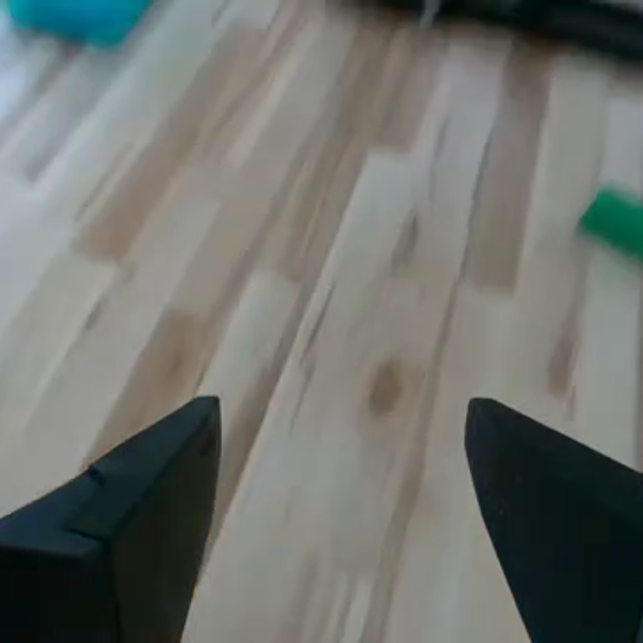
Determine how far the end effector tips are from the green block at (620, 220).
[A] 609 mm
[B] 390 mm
[B]
